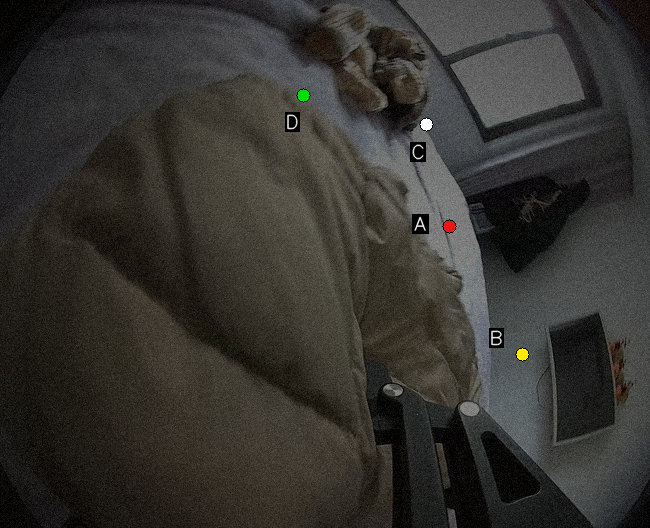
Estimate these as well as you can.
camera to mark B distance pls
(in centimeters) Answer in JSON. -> {"result_cm": 106.3}
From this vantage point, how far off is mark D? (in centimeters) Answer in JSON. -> {"result_cm": 27.6}
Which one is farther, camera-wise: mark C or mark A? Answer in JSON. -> {"result": "mark C"}
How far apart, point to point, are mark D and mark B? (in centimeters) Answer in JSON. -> {"result_cm": 155.5}
